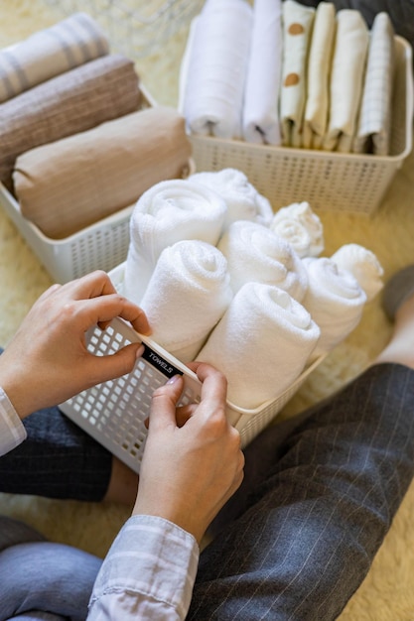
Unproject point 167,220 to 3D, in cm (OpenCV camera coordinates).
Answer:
(-5, -11, 76)

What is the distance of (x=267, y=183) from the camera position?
1254 mm

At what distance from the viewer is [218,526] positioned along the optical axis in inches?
39.0

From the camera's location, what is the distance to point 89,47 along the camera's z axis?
1.12 meters

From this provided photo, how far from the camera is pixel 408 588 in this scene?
99 centimetres

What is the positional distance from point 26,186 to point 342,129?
1.80 ft

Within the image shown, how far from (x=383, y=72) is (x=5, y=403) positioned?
89cm

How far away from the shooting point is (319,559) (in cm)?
76

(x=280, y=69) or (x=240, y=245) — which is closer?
(x=240, y=245)

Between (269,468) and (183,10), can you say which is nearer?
(269,468)

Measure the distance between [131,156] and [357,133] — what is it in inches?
16.5

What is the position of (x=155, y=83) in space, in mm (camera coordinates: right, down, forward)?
(-114, -500, 1427)

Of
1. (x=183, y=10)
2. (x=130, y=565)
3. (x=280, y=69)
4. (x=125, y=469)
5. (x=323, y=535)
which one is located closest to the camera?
(x=130, y=565)

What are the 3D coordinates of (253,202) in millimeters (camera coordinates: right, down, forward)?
(64, -148, 887)

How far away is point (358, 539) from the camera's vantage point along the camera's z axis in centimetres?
82

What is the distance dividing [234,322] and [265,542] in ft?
0.89

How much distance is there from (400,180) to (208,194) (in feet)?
2.29

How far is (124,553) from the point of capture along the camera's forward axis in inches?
24.7

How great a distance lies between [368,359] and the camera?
3.93 ft

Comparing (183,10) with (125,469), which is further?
(183,10)

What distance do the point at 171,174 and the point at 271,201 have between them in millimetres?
286

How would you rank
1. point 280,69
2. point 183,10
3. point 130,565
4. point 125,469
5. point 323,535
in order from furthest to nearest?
point 183,10, point 280,69, point 125,469, point 323,535, point 130,565

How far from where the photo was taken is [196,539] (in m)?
0.67
